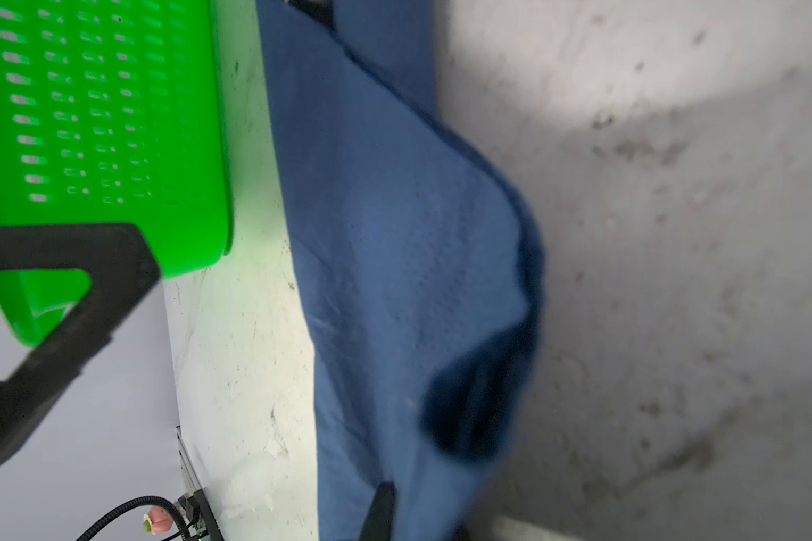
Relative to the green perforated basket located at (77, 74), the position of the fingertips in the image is lower.
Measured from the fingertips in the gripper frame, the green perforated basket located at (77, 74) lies 14.7 cm to the left, 9.8 cm up and 12.4 cm forward.
